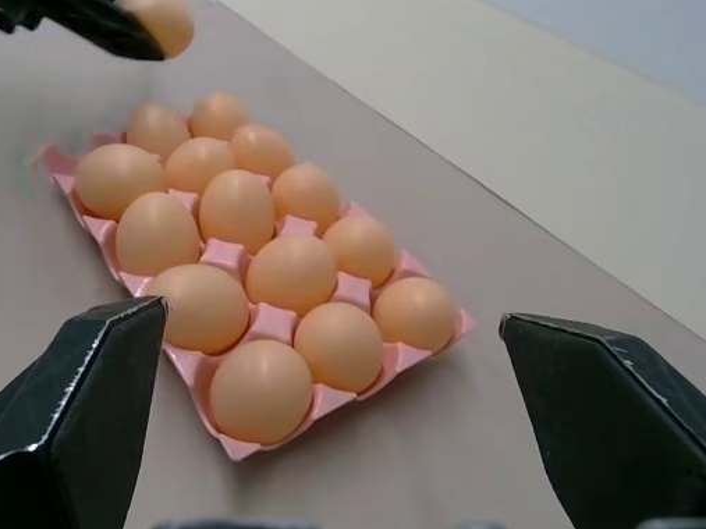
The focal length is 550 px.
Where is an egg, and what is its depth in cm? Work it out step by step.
Position in the image: (259, 391)
Edges: (252, 442), (269, 342)
Size in pixels = sqrt((269 - 252)**2 + (442 - 342)**2) = 101 px
Physical size ~ 3.9 cm
Depth = focal length * physical size / size in pixels = 550 * 3.9 / 101 = 21.2 cm
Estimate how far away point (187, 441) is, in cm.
23.4
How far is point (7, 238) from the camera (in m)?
0.307
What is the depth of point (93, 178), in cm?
28.0
